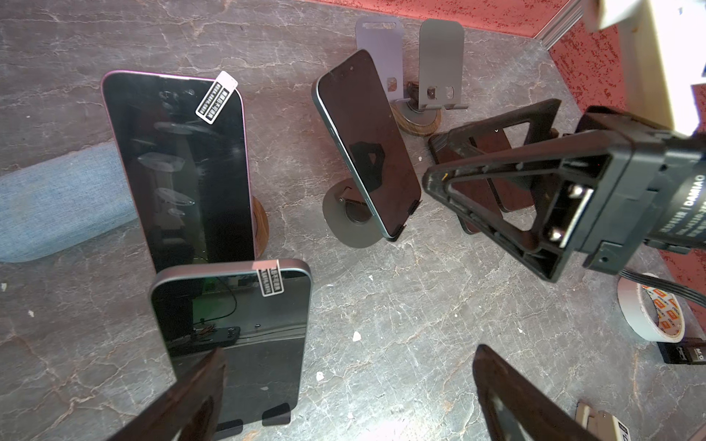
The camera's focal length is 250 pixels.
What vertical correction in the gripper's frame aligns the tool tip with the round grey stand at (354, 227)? Down: 5.3 cm.
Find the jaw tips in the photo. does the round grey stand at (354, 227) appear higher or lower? Higher.
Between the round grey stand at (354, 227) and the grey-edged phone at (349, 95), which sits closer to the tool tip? The grey-edged phone.
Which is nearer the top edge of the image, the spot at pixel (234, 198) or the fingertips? The spot at pixel (234, 198).
